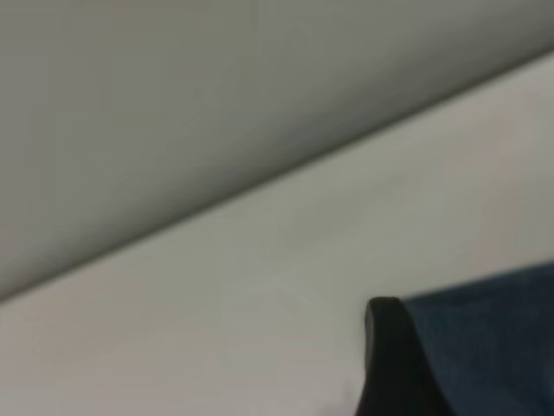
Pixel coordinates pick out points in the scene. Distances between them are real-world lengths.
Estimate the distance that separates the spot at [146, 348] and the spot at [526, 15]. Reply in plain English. Roughly 481 mm in a straight line.
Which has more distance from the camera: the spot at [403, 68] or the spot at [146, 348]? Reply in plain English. The spot at [403, 68] is further away.
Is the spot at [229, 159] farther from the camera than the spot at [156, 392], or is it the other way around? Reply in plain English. The spot at [229, 159] is more distant.
